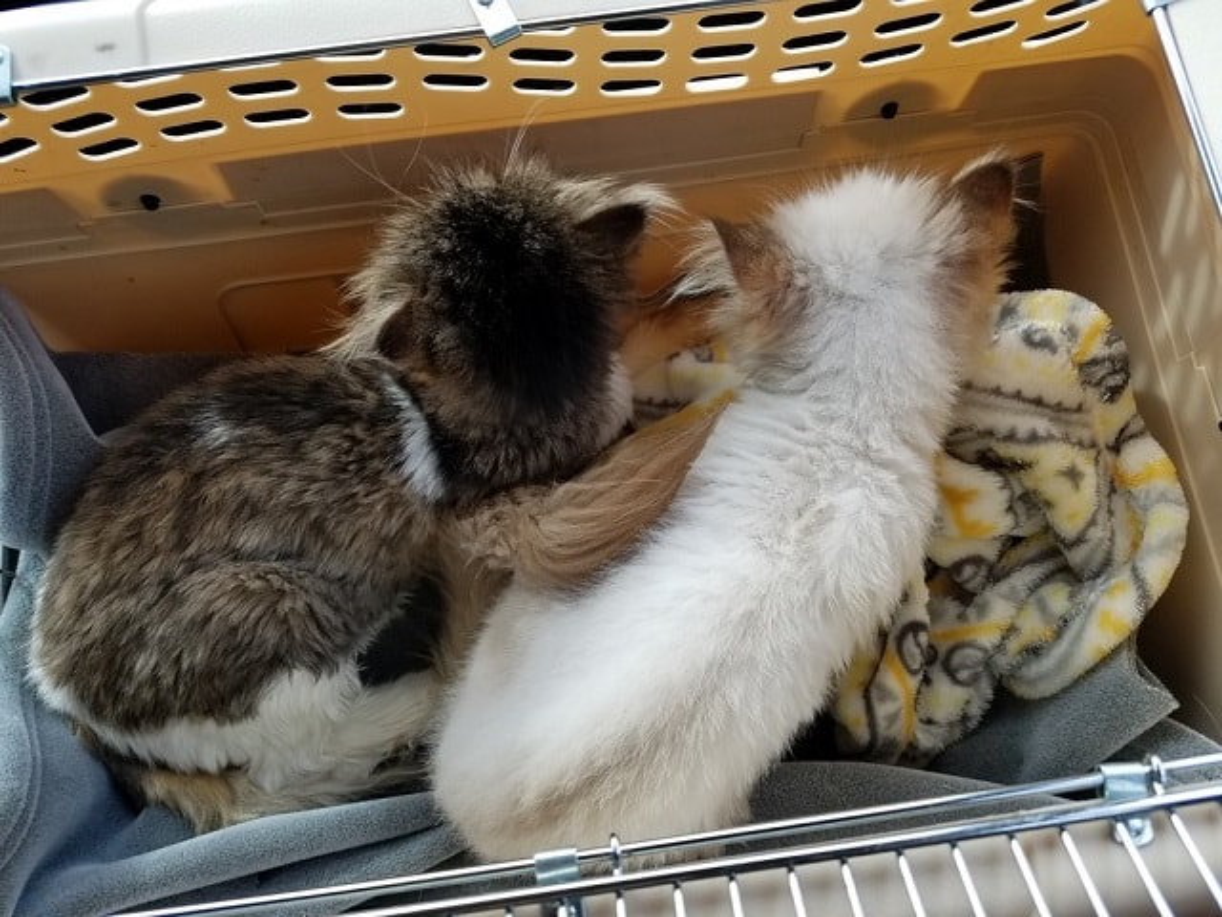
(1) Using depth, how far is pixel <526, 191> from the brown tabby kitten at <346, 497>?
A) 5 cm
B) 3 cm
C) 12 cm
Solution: C)
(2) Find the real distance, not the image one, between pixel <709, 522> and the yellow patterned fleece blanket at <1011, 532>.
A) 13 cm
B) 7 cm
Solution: A)
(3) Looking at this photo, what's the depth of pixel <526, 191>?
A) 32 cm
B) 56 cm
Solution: B)
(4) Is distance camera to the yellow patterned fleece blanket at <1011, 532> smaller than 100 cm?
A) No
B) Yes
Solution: B)
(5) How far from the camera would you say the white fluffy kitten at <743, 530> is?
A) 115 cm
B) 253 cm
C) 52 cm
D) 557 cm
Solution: C)
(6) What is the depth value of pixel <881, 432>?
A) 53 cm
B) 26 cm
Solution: A)
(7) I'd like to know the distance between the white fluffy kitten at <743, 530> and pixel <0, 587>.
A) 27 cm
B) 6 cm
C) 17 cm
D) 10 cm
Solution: A)
